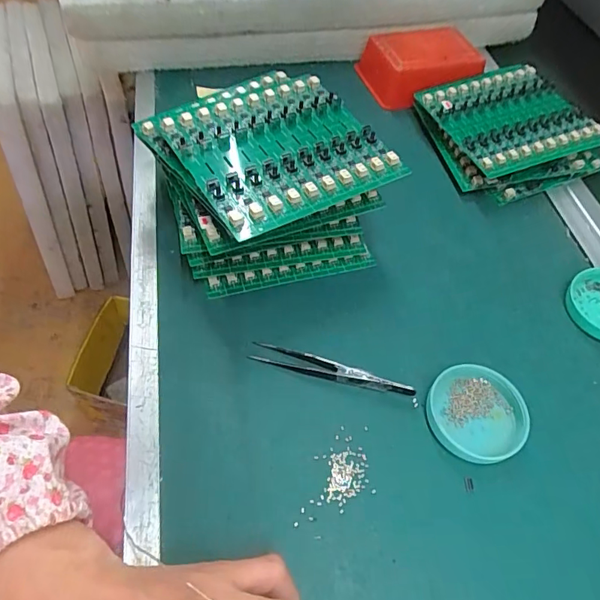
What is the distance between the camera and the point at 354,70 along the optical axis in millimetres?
557

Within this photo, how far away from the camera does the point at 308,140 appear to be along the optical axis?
34.6cm

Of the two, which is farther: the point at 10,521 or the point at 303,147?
the point at 303,147

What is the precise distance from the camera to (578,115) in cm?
46.7

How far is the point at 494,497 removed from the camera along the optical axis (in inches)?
11.36

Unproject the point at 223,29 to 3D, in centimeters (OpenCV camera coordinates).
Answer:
(-8.4, -29.7, 50.7)

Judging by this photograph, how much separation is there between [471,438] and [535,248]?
203 mm

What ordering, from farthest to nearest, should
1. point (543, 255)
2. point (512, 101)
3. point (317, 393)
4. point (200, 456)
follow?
point (512, 101), point (543, 255), point (317, 393), point (200, 456)

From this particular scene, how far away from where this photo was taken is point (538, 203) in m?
0.452

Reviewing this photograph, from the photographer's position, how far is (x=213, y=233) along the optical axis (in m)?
0.322

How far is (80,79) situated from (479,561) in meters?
0.905

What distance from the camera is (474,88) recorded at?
492 mm

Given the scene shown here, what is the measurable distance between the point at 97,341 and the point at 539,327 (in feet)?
3.078

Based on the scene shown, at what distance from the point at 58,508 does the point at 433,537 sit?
20.9 cm

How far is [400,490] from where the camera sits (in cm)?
28.9

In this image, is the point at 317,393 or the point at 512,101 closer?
the point at 317,393

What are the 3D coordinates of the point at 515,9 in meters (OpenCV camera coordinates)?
(0.277, -0.373, 0.595)

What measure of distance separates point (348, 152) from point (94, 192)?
2.655ft

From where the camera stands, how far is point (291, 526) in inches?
10.68

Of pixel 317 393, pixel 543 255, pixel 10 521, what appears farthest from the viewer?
pixel 543 255

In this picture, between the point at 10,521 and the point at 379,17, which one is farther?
the point at 379,17

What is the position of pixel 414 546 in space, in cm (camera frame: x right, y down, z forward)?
(6.7, 14.4, 27.0)

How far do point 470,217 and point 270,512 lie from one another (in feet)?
1.028
